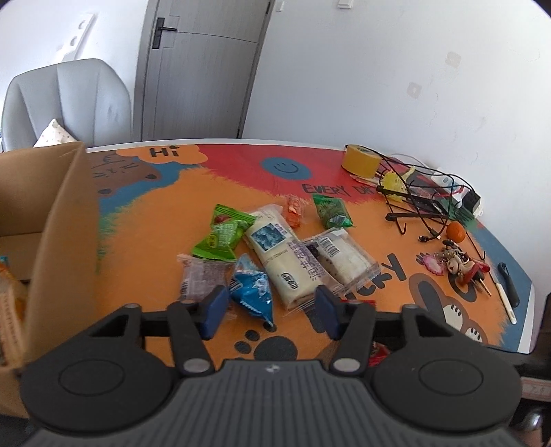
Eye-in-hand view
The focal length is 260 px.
Which sits closer to the camera, the yellow tape roll at [360, 161] or the cardboard box at [62, 219], in this frame?
Answer:
the cardboard box
Distance of the orange candy at [294, 214] from the lens?
Answer:
30.6 centimeters
Check whether the distance from the camera to the grey chair at [69, 102] is below 100 centimeters.
Answer:
yes
How far does the camera sit from the orange fruit at [456, 230]?
Answer:
39.5 centimeters
Is the black stand at [413, 202] further back in the scene than the long white packet at [276, 254]?
Answer:
yes
